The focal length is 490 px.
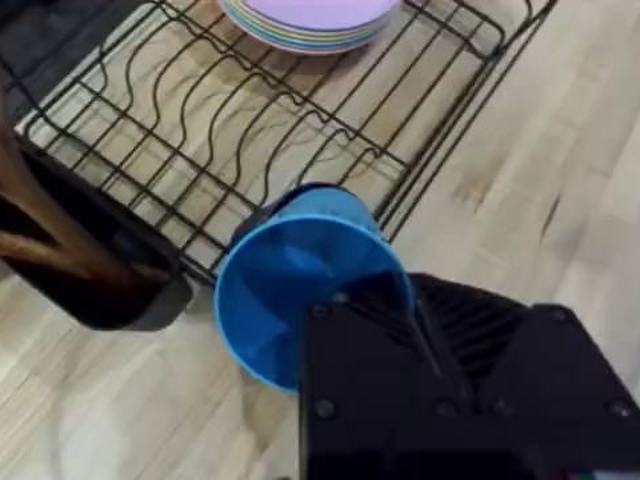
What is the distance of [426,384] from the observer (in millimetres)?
132

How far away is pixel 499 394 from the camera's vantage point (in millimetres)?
129

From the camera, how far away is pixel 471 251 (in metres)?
0.42

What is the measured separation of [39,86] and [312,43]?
233 millimetres

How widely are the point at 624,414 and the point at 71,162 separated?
396 millimetres

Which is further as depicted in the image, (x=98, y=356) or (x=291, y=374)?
(x=98, y=356)

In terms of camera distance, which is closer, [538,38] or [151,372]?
[151,372]

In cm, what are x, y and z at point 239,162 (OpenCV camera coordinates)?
(-6.9, -6.6, 40.9)

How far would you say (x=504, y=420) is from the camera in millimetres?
116

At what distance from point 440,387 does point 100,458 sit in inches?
11.43

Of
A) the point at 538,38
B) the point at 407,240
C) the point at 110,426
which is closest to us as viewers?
the point at 110,426

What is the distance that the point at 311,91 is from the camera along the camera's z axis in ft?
1.46

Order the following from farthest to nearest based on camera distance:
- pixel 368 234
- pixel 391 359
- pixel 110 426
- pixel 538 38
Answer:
pixel 538 38 > pixel 110 426 > pixel 368 234 > pixel 391 359

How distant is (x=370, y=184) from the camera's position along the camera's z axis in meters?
0.43

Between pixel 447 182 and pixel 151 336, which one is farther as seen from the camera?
pixel 447 182

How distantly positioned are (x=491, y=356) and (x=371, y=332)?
0.115ft

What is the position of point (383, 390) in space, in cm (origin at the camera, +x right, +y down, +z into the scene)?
(1.7, 4.0, 13.0)

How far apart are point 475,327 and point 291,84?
339 mm

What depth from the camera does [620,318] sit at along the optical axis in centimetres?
43.0

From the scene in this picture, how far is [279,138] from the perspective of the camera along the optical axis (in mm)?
425

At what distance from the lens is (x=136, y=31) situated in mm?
432

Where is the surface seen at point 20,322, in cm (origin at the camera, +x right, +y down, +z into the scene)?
(-22.0, 6.0, 34.3)

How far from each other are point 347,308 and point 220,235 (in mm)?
243
